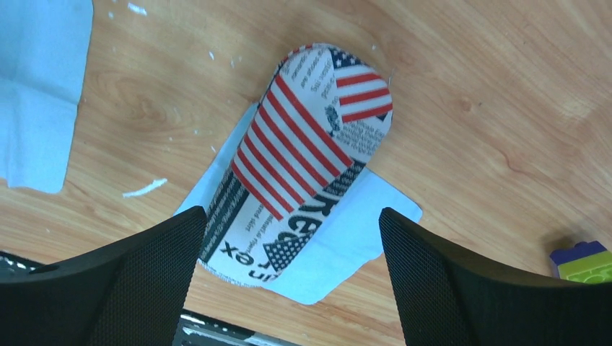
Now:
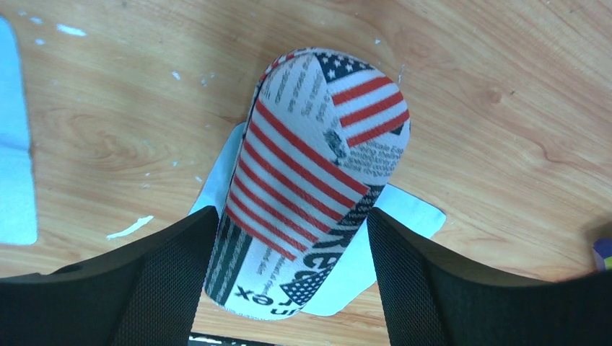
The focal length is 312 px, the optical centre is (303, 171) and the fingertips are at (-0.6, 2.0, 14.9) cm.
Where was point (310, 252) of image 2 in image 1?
[295, 214]
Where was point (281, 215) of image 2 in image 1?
[277, 174]
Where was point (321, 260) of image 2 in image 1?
[303, 224]
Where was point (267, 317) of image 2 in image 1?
[244, 280]
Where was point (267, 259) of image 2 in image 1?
[257, 216]
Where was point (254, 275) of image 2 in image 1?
[242, 231]
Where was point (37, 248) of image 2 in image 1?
[59, 198]
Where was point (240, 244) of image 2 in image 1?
[237, 199]
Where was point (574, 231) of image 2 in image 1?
[535, 242]
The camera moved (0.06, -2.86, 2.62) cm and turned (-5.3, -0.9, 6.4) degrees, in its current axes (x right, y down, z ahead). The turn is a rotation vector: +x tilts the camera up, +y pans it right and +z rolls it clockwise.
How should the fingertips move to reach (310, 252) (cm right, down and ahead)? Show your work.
In image 1: (295, 214)
Lens distortion: small
Corrected for the turn = (295, 214) rotated by (5.3, 0.9, -6.4) degrees = (303, 185)
Parallax in y = 185 − 252 = -67 px
Pixels from centre = 185 − 171 = 14 px
Depth = (focal length × move down − pixels from centre × move ahead) ÷ parallax = (312 × (-2.86) − 14 × 2.62) ÷ (-67) = (-892.32 − 36.68) ÷ (-67) = -929 ÷ (-67) = 13.9 cm
Right of the camera = (x − centre x) × depth ÷ focal length = (310 − 303) × 13.9 ÷ 312 = 0.3 cm
Down from the camera = (y − centre y) × depth ÷ focal length = (252 − 171) × 13.9 ÷ 312 = 3.6 cm
From the fingertips = (right, down, depth) − fingertips = (0.3, 3.6, 13.9) − (-0.6, 2.0, 14.9) = (0.9, 1.6, -1.0) cm
Is that point where the fingertips would close? yes
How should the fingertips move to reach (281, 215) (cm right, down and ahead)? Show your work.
In image 1: (277, 174)
Lens distortion: small
Corrected for the turn = (277, 174) rotated by (5.3, 0.9, -6.4) degrees = (281, 148)
Parallax in y = 148 − 215 = -67 px
Pixels from centre = 148 − 171 = -23 px
Depth = (focal length × move down − pixels from centre × move ahead) ÷ parallax = (312 × (-2.86) − (-23) × 2.62) ÷ (-67) = (-892.32 − (-60.26)) ÷ (-67) = -832.06 ÷ (-67) = 12.4 cm
Right of the camera = (x − centre x) × depth ÷ focal length = (281 − 303) × 12.4 ÷ 312 = -0.9 cm
Down from the camera = (y − centre y) × depth ÷ focal length = (215 − 171) × 12.4 ÷ 312 = 1.7 cm
From the fingertips = (right, down, depth) − fingertips = (-0.9, 1.7, 12.4) − (-0.6, 2.0, 14.9) = (-0.3, -0.3, -2.5) cm
Is that point where the fingertips would close? no
